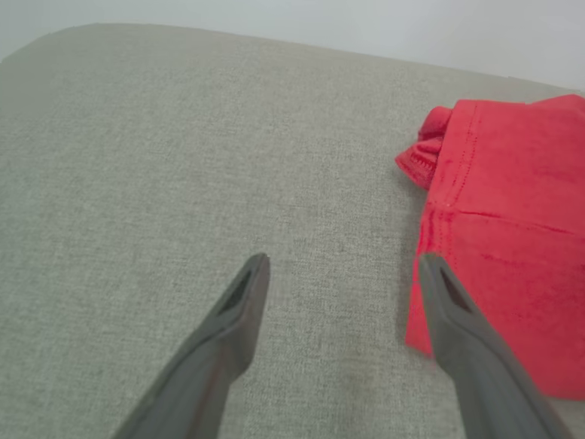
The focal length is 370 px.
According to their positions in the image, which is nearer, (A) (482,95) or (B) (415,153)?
(B) (415,153)

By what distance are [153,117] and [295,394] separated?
217 millimetres

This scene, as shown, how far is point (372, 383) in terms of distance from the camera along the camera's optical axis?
6.05 inches

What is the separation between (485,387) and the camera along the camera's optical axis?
0.202 feet

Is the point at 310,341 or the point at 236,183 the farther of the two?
the point at 236,183

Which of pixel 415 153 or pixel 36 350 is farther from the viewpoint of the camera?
pixel 415 153

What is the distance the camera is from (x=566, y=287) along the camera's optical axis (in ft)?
0.492

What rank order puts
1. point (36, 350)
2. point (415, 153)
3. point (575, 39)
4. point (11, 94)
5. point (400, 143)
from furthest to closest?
1. point (575, 39)
2. point (11, 94)
3. point (400, 143)
4. point (415, 153)
5. point (36, 350)

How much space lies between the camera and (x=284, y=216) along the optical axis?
0.695ft

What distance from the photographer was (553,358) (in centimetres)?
14.6

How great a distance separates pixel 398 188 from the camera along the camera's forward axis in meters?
0.227

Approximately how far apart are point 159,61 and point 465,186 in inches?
11.35

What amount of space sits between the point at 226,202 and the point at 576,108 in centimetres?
22.0

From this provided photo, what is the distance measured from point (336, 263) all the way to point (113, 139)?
0.175 meters

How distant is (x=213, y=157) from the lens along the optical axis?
0.245m

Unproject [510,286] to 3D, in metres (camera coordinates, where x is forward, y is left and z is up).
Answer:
(0.158, -0.103, -0.031)

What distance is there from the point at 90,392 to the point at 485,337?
0.525 feet

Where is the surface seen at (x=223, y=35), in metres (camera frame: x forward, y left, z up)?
(0.395, 0.069, 0.186)

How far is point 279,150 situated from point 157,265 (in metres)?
0.109

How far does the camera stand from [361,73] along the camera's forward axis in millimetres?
343

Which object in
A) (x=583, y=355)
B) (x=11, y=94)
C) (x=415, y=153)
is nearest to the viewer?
(x=583, y=355)

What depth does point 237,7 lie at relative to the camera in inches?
21.17

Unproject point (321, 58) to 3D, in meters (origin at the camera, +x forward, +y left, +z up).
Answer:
(0.362, -0.029, 0.155)
